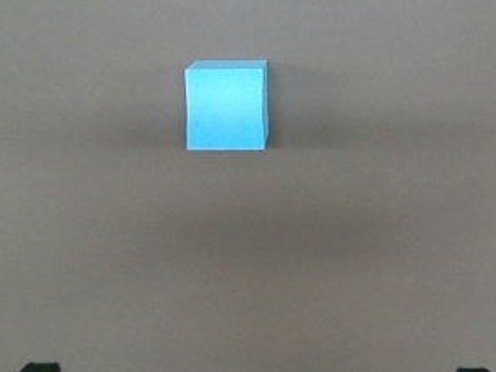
[request] Tell me how wide the blue block is.
[reply] 2.4in
[request] Give the depth of the blue block relative to the camera.
[reply] 19.3in
